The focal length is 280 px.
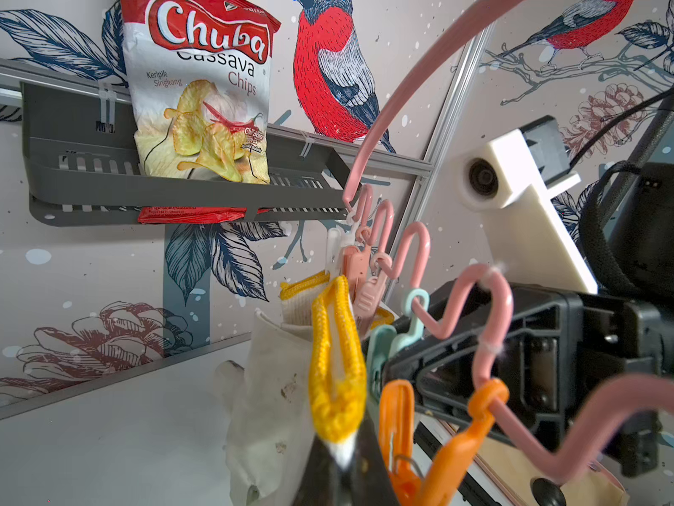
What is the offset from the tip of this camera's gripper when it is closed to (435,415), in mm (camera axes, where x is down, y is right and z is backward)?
(14, 40, -22)

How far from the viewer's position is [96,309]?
466mm

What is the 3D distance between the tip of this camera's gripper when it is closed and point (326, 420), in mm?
26

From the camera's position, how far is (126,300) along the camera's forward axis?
0.490m

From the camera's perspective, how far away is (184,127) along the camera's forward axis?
0.317 m

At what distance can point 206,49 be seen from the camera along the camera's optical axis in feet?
1.024

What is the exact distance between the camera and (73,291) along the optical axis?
0.435 m

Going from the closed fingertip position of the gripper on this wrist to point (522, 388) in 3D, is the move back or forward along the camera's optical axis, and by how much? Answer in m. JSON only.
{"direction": "forward", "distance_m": 0.027}

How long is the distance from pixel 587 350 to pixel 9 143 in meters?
0.547

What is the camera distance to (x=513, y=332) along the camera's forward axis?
0.117 m

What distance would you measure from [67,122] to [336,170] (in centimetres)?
36.7

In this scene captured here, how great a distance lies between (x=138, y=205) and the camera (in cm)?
28.2

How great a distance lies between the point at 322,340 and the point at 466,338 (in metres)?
0.064

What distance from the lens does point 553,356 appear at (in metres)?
0.116

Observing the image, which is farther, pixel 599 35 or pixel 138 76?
pixel 599 35

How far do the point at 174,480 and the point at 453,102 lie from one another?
91.9 centimetres

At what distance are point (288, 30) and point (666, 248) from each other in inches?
20.67

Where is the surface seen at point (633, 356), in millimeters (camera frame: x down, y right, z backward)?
(37, 115, -109)

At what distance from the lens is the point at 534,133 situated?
131 millimetres

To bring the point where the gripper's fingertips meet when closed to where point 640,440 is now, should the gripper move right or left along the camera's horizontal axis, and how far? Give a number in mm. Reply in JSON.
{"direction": "right", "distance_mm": 115}

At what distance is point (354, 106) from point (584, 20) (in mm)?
488

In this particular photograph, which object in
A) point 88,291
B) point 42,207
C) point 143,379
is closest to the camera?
point 42,207

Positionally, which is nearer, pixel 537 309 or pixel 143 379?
pixel 537 309

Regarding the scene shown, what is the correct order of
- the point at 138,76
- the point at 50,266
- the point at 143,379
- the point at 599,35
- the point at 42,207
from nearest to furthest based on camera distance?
1. the point at 42,207
2. the point at 138,76
3. the point at 50,266
4. the point at 143,379
5. the point at 599,35

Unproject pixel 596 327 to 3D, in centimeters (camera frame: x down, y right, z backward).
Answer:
(2.9, 11.0, -11.9)

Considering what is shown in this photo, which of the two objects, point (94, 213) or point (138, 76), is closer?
point (94, 213)

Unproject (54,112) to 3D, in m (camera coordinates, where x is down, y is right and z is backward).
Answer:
(-0.137, -0.294, -0.294)
